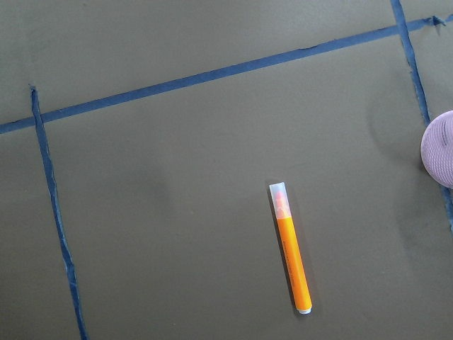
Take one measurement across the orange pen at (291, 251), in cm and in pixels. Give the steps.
Real span ≈ 13.2 cm
Edge pixels: (276, 183), (305, 313)
Apparent span = √((305 - 276)² + (313 - 183)²) = 133 px
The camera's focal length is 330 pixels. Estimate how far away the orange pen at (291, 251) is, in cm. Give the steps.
Distance from the camera = focal length · real span / apparent span = 330 · 13.2 / 133 = 32.8 cm
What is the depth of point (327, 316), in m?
0.336
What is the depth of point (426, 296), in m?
0.333
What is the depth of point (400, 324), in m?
0.332
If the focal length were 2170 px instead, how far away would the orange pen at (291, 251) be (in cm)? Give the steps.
Distance from the camera = focal length · real span / apparent span = 2170 · 13.2 / 133 = 215.4 cm
